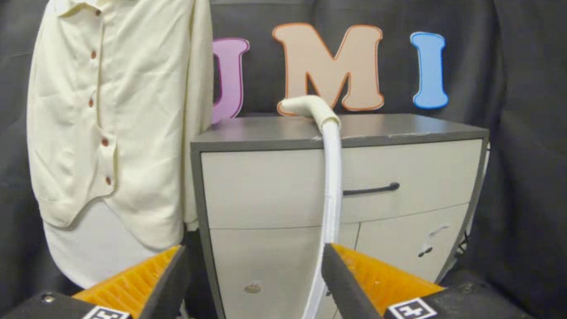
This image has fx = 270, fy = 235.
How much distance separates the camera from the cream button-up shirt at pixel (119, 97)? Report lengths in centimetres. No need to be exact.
37
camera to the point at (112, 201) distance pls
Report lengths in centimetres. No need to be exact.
39
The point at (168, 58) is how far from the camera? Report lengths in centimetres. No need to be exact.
37
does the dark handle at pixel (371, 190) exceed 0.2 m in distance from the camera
yes
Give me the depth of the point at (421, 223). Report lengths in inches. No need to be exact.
18
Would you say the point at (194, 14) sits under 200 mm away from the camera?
no
